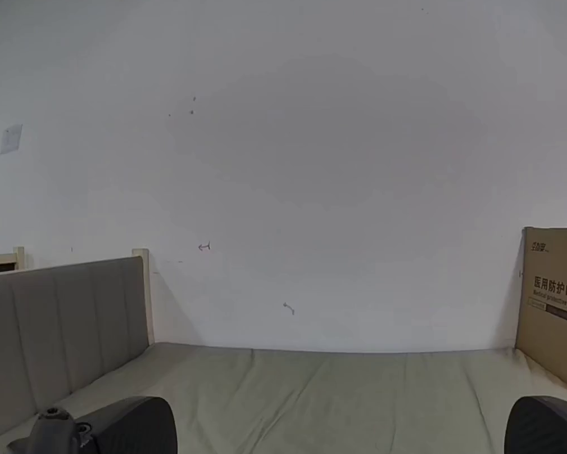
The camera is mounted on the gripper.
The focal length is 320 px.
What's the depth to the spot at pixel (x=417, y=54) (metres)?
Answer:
Approximately 1.108 m.
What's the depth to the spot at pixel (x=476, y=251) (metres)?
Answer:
Approximately 1.053 m.
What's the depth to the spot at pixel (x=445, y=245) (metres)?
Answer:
Approximately 1.075 m.
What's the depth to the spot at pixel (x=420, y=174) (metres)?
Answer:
Approximately 1.097 m.
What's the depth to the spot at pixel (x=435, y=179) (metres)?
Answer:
Approximately 1.087 m.
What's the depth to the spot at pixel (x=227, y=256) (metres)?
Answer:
Approximately 1.206 m.
